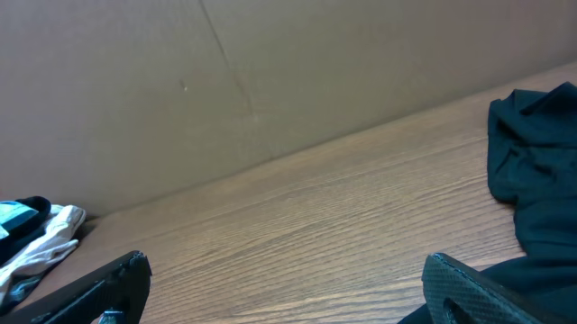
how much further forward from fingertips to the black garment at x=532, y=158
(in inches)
About 9.2 in
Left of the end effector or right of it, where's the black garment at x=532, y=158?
Right
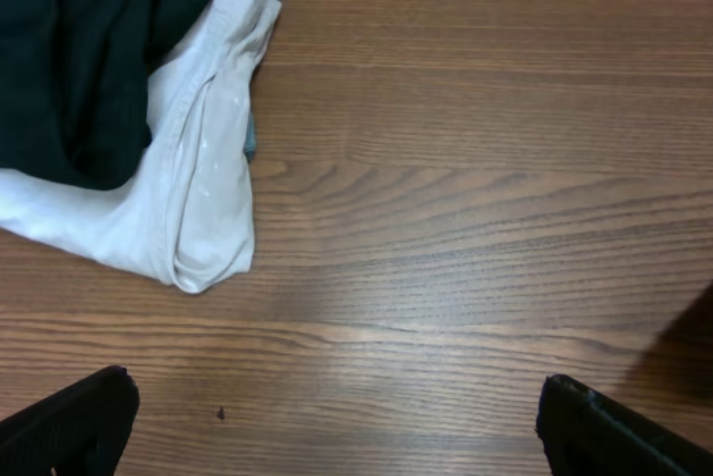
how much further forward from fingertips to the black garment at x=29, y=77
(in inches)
About 5.6 in
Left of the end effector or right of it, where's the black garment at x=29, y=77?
Left
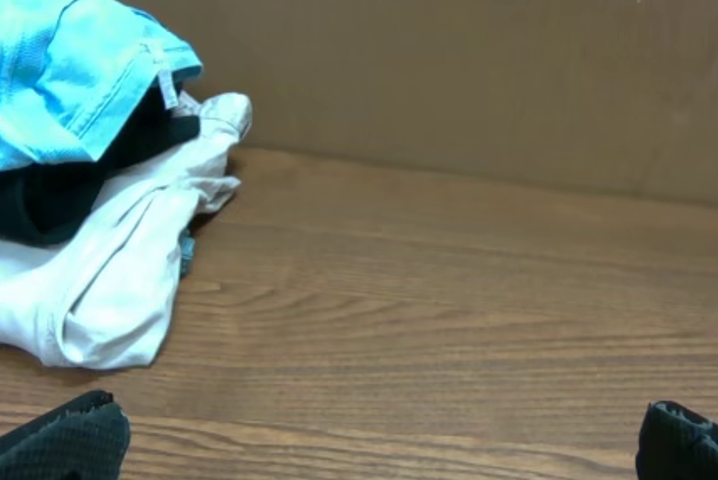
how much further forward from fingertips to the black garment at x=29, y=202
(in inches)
About 8.4 in
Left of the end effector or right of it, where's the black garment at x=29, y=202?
Left
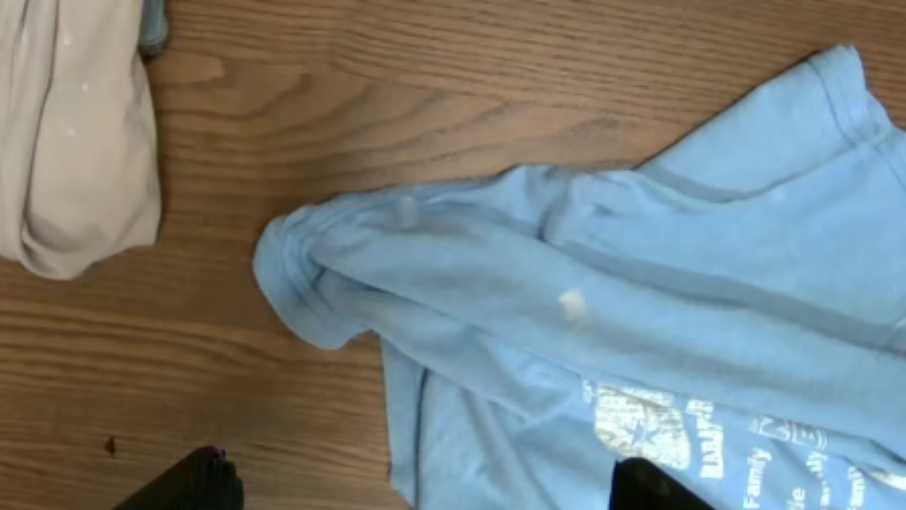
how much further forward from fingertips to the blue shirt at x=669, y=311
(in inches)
About 8.2 in
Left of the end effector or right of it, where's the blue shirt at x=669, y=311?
Right
